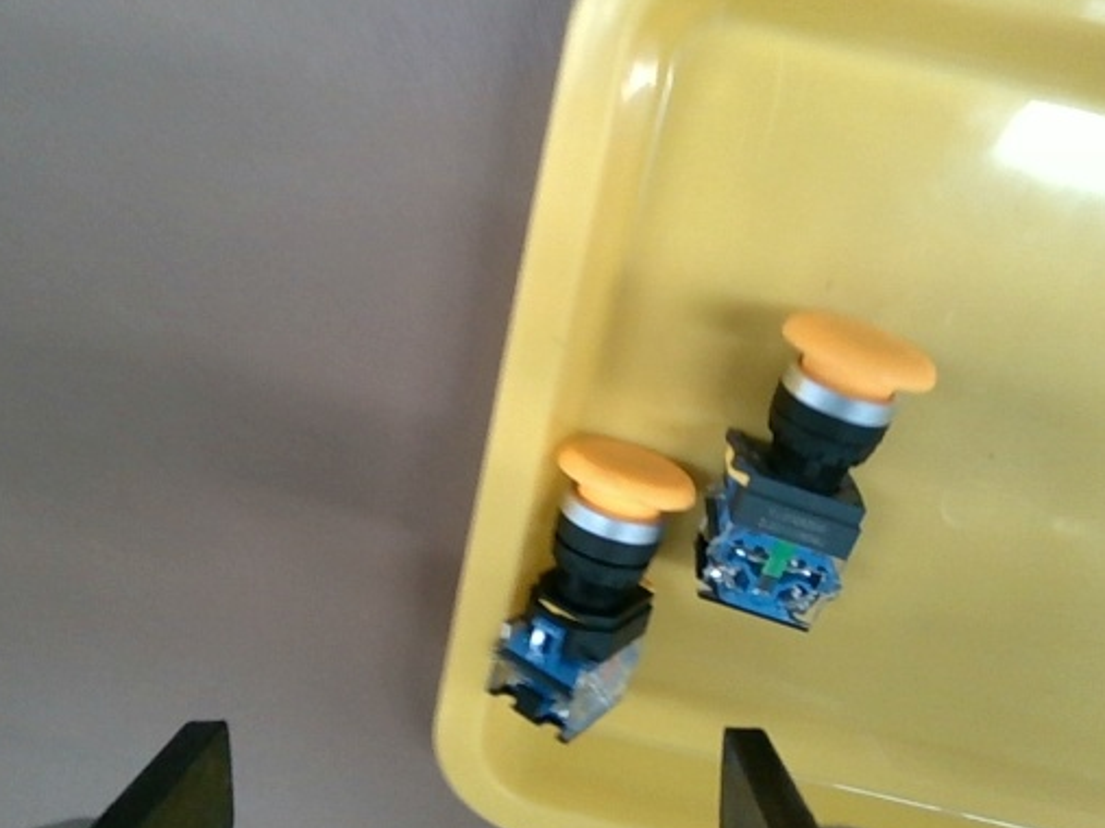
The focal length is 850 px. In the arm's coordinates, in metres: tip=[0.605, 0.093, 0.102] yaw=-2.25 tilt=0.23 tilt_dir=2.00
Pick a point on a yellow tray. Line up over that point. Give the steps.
Yellow tray: pixel (949, 131)
Going straight down, the gripper lands at: (525, 570)
Error right in the image ≈ 0.107 m
Error up in the image ≈ 0.114 m
Image right, in the arm's axes = (cos(yaw), sin(yaw)) = (cos(-2.25), sin(-2.25)) = (-0.628, -0.778)
Image up, in the arm's axes = (-sin(yaw), cos(yaw)) = (0.778, -0.628)
Move = error right · image right + error up · image up = 0.107 · (-0.628, -0.778) + 0.114 · (0.778, -0.628) = (0.021, -0.155) m
Goal = tip + move = (0.605, 0.093) + (0.021, -0.155) = (0.626, -0.062) m
Length of the move = √(0.021² + (-0.155)²) = 0.156 m
Already lined up (within 0.02 m)? 0.156 ≥ 0.02, so no
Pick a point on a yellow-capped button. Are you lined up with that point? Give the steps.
Yellow-capped button: pixel (861, 360)
Going straight down, the gripper lands at: (525, 570)
Error right in the image ≈ 0.084 m
Error up in the image ≈ 0.061 m
Image right, in the arm's axes = (cos(yaw), sin(yaw)) = (cos(-2.25), sin(-2.25)) = (-0.628, -0.778)
Image up, in the arm's axes = (-sin(yaw), cos(yaw)) = (0.778, -0.628)
Move = error right · image right + error up · image up = 0.084 · (-0.628, -0.778) + 0.061 · (0.778, -0.628) = (-0.005, -0.104) m
Goal = tip + move = (0.605, 0.093) + (-0.005, -0.104) = (0.600, -0.011) m
Length of the move = √((-0.005)² + (-0.104)²) = 0.104 m
Lined up (within 0.02 m)? 0.104 ≥ 0.02, so no
